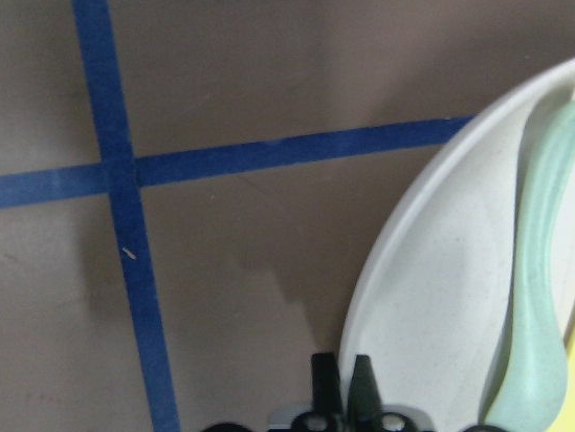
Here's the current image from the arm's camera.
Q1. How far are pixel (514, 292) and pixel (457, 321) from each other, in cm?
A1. 2.4 centimetres

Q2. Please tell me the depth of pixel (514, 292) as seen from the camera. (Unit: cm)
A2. 17.5 centimetres

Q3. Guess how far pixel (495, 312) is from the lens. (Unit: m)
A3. 0.176 metres

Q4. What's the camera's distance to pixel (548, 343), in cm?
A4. 18.3 centimetres

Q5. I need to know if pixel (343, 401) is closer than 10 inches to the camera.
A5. yes

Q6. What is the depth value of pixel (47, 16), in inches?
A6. 5.8 inches

